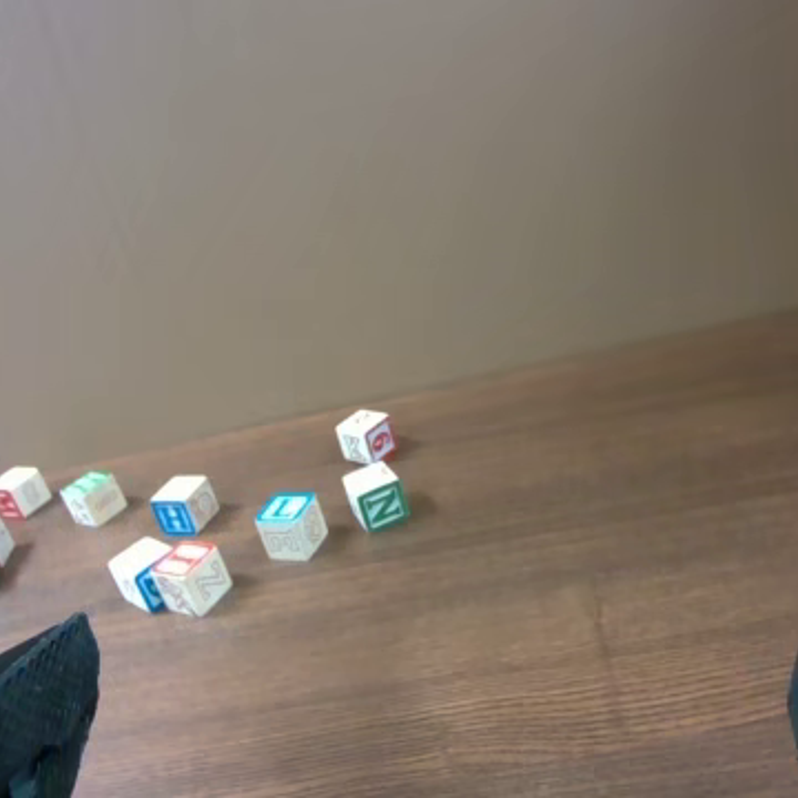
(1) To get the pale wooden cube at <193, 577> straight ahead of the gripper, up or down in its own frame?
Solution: Go down.
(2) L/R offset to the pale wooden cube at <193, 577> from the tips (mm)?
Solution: Best guess: 146 mm left.
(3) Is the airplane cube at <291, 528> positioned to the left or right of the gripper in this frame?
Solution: Left, I think.
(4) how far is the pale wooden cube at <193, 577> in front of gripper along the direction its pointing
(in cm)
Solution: Close to 25.9 cm.
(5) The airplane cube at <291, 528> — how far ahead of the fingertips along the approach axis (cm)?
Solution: The airplane cube at <291, 528> is 29.1 cm ahead.
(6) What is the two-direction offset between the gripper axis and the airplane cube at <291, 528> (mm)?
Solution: You'd move 95 mm left and 182 mm down.
